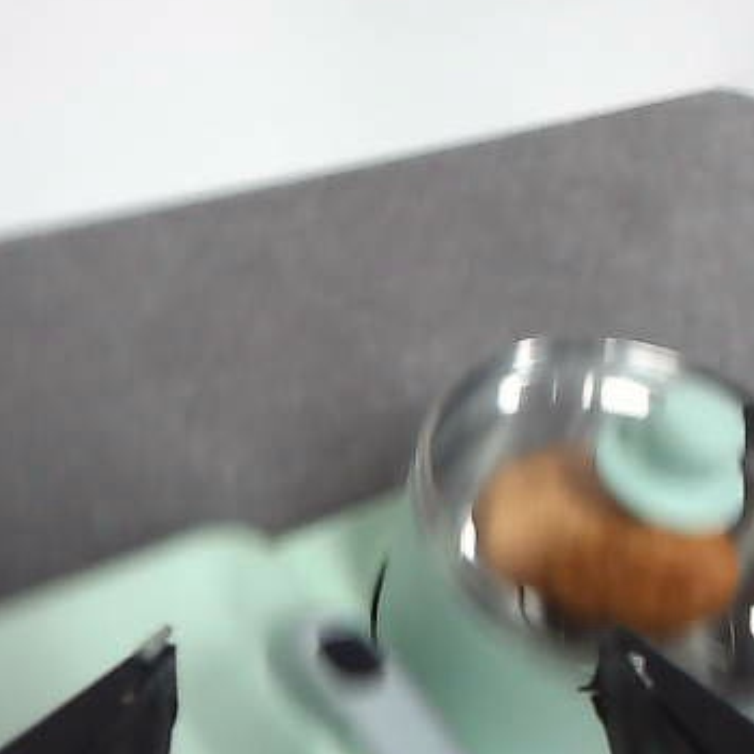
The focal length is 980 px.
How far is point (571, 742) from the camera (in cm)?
29.6
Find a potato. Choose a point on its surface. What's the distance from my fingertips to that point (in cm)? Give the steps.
Where the fingertips would meet: pixel (399, 667), depth ~ 12.3 cm
Potato: pixel (604, 543), depth ~ 33.0 cm
Ahead = object depth - fingertip depth = 33.0 - 12.3 = 20.7 cm
Right of the fingertips ~ 7.1 cm
Down from the fingertips ~ 0.8 cm
Straight-line distance = sqrt(ahead**2 + right**2 + down**2) = sqrt(20.7**2 + 7.1**2 + 0.8**2) = 21.9 cm
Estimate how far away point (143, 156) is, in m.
0.619
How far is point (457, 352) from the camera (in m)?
0.594
